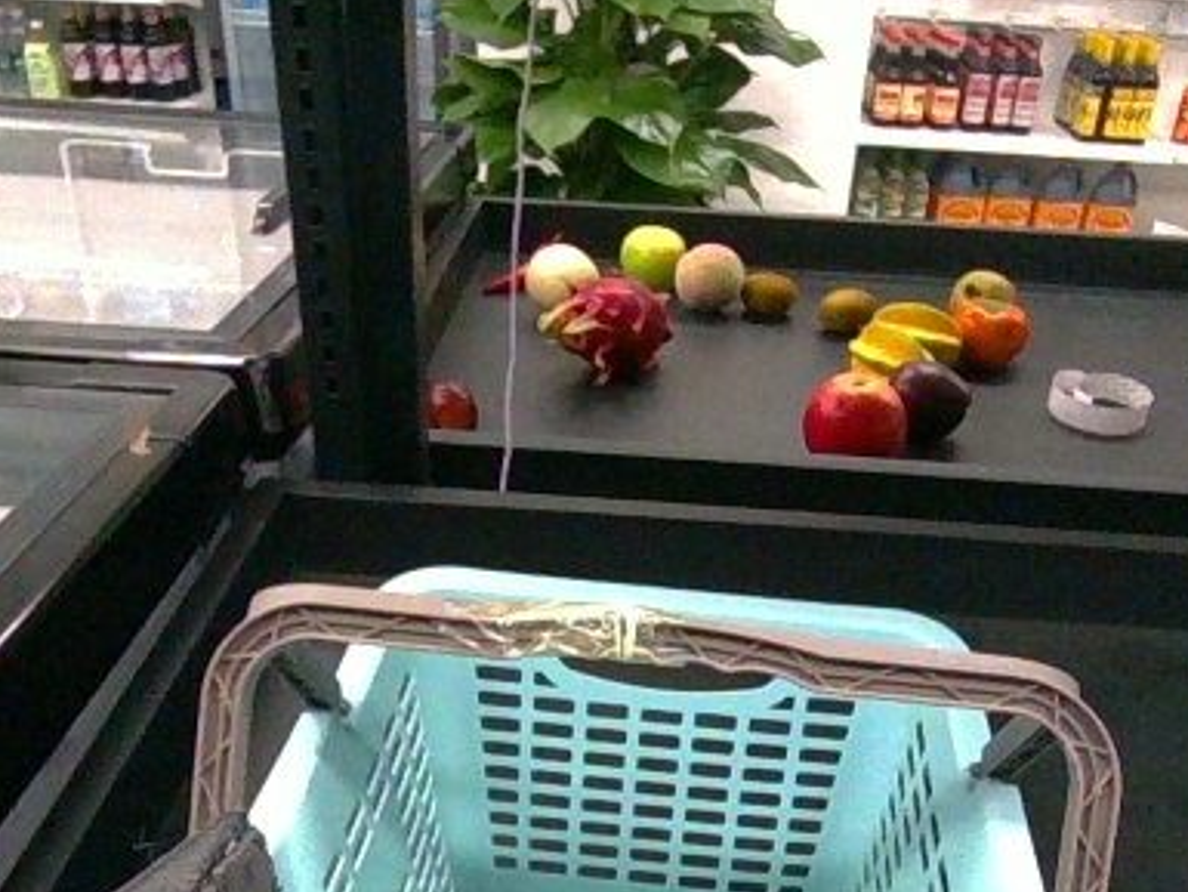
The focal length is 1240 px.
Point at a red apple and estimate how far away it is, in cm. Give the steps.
Position in the image: (856, 415)
Edges: (806, 413), (905, 413)
Span in pixels = 905 − 806 = 99 px
Actual span ≈ 9.3 cm
Distance = focal length × actual span ÷ span in pixels = 1240 × 9.3 ÷ 99 = 116.5 cm
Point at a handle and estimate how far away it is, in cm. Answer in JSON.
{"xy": [340, 615], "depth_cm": 39.1}
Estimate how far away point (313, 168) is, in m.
0.836
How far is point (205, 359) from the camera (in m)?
0.925
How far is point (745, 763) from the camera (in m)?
0.661
